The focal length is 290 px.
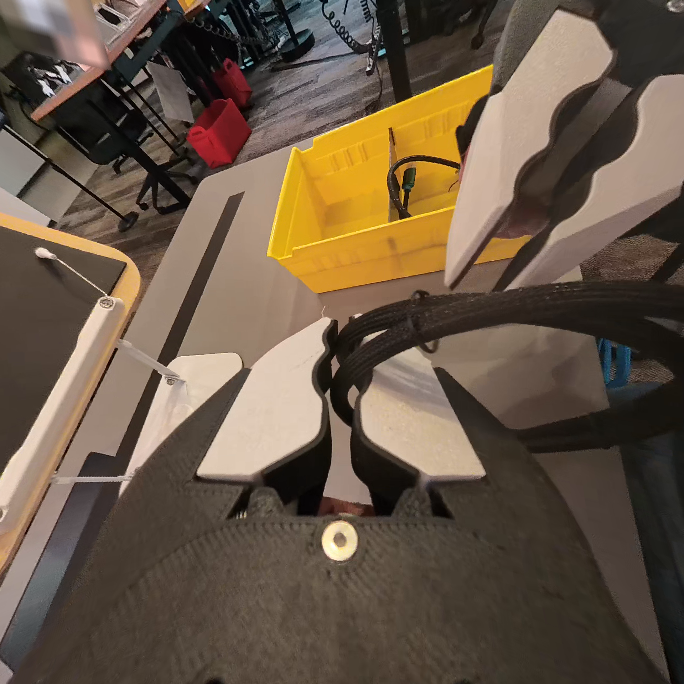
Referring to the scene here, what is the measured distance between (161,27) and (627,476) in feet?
9.959

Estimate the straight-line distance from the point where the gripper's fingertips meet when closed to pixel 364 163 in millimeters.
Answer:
389

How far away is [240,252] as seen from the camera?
554mm

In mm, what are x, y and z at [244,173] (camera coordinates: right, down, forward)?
(-234, -406, 691)

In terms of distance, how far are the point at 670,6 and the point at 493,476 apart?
0.522 ft

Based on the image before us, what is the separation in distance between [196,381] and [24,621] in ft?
1.234

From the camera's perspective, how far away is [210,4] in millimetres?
2319

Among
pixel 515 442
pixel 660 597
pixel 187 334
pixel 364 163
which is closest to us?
pixel 515 442

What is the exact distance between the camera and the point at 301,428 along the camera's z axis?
2.90 inches

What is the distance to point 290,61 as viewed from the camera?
9.482 ft

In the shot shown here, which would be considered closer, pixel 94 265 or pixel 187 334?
pixel 94 265

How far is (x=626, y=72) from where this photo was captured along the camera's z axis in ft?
0.353

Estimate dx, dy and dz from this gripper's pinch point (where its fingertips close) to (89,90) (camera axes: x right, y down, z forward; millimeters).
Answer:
(-1494, -1477, 1553)

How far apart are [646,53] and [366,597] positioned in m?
0.184

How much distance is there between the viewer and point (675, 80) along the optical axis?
9.1 cm

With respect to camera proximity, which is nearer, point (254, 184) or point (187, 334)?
point (187, 334)

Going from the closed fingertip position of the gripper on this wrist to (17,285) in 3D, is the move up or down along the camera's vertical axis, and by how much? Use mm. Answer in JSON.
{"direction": "up", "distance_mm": 45}

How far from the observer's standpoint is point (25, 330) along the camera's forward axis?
27.0 centimetres

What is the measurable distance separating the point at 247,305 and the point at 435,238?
1.039 feet

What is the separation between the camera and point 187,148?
2.953 metres

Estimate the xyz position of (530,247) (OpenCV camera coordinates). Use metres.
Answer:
(0.059, -0.030, 0.090)

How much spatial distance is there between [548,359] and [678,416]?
0.719 feet

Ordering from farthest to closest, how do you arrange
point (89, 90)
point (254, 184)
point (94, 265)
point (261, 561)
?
point (89, 90) > point (254, 184) > point (94, 265) > point (261, 561)

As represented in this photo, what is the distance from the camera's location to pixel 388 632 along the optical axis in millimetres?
40

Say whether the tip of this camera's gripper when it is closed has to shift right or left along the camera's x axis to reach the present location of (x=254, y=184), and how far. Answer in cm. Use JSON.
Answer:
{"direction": "left", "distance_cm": 19.8}

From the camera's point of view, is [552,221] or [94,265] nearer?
[552,221]

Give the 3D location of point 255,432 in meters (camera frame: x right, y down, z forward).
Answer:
(-0.022, 0.023, 0.072)
